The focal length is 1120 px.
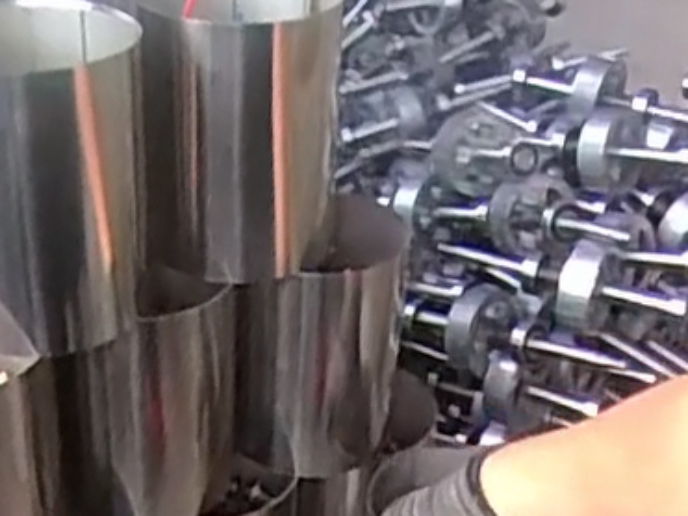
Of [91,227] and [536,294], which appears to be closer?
[91,227]

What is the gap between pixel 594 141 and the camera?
1.035m

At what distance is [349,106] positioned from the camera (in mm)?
1441

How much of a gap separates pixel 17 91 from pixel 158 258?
0.169m

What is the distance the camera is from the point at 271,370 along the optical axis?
2.425ft

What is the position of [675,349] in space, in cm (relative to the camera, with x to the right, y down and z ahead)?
(30.5, 8.5, 105.4)

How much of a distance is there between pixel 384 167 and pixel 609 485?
0.925 meters

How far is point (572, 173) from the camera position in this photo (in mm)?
1094

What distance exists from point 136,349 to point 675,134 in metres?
0.628

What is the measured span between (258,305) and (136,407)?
0.326ft

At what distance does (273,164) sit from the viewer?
0.663 meters

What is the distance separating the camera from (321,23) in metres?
0.616

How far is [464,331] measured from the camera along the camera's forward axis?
96.1 cm

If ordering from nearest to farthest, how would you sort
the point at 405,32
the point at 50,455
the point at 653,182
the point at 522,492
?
the point at 522,492, the point at 50,455, the point at 653,182, the point at 405,32

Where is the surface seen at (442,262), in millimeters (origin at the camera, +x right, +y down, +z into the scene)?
(92, 4, 1063)

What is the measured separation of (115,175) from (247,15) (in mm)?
177

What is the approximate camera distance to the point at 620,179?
1043mm

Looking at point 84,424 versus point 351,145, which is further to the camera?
point 351,145

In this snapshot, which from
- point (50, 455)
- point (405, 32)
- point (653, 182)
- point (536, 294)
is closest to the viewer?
point (50, 455)

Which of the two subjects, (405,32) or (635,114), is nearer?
(635,114)

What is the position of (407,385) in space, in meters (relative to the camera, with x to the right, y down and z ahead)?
(0.049, 0.100, 0.881)

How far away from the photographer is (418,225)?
1055 mm

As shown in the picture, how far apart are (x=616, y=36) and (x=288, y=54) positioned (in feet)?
7.230
